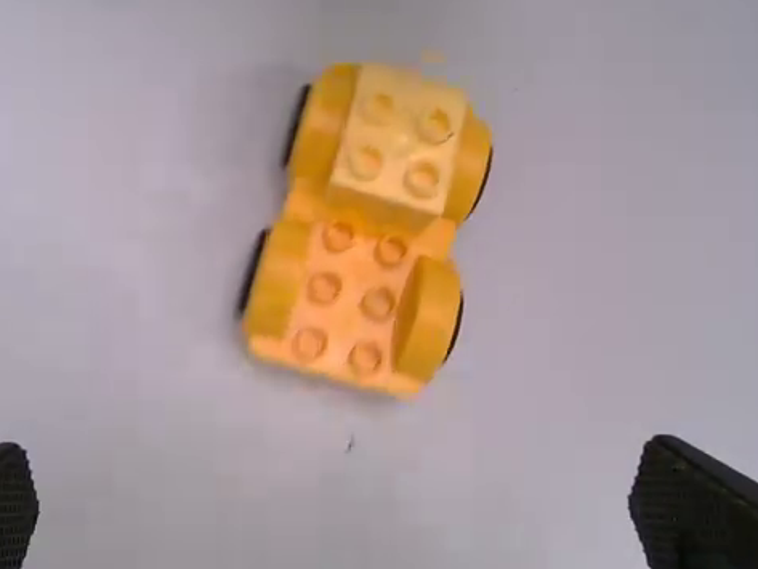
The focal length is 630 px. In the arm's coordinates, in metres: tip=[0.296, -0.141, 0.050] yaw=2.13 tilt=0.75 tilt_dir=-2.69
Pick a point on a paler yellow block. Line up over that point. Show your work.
Paler yellow block: at (399, 145)
Spot straight below the gripper: (304, 455)
Error right in the picture: about 0.022 m
Error up in the picture: about 0.079 m
Picture right, in the arm's axes = (cos(yaw), sin(yaw)) = (cos(2.13), sin(2.13)) = (-0.531, 0.848)
Picture up, in the arm's axes = (-sin(yaw), cos(yaw)) = (-0.848, -0.531)
Move = error right * picture right + error up * picture up = 0.022 * (-0.531, 0.848) + 0.079 * (-0.848, -0.531) = (-0.079, -0.023) m
Target = tip + move = (0.296, -0.141) + (-0.079, -0.023) = (0.217, -0.164) m
Distance to move = sqrt((-0.079)^2 + (-0.023)^2) = 0.082 m
Lined up before the move (within 0.02 m)? 0.082 >= 0.02, so no
